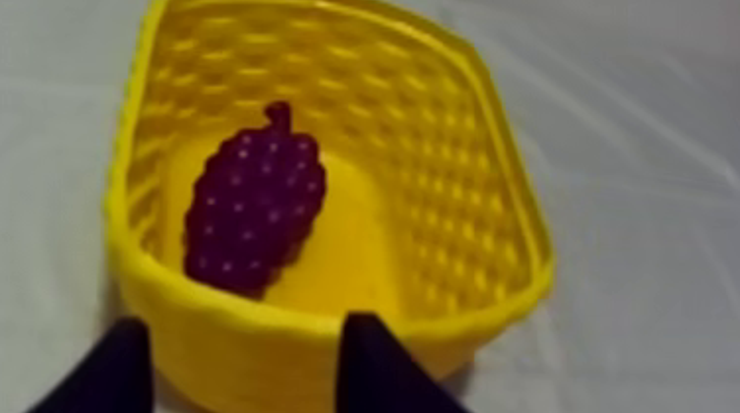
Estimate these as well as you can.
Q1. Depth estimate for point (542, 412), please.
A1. It's 0.376 m away.

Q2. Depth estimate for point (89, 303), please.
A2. It's 0.341 m away.

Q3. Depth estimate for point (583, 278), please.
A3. It's 0.451 m away.

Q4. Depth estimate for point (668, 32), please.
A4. It's 0.702 m away.

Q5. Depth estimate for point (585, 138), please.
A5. It's 0.553 m away.

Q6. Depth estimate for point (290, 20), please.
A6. It's 0.396 m away.

